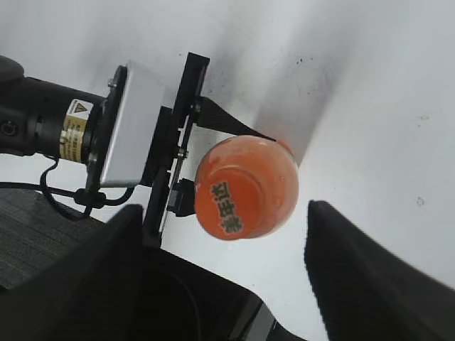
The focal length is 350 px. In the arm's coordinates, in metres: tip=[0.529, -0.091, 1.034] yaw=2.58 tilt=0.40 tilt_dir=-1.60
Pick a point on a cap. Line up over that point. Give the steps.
Cap: at (232, 199)
Going straight down, the gripper lands at: (236, 214)
Gap right in the image ~ -0.002 m
Gap up in the image ~ 0.006 m
Image right, in the arm's axes = (cos(yaw), sin(yaw)) = (cos(2.58), sin(2.58)) = (-0.846, 0.533)
Image up, in the arm's axes = (-sin(yaw), cos(yaw)) = (-0.533, -0.846)
Move = gap right * image right + gap up * image up = -0.002 * (-0.846, 0.533) + 0.006 * (-0.533, -0.846) = (-0.002, -0.006) m
Goal = tip + move = (0.529, -0.091) + (-0.002, -0.006) = (0.527, -0.097) m
Length of the move = sqrt((-0.002)**2 + (-0.006)**2) = 0.006 m
Lined up already (within 0.02 m)? 0.006 < 0.02, so yes
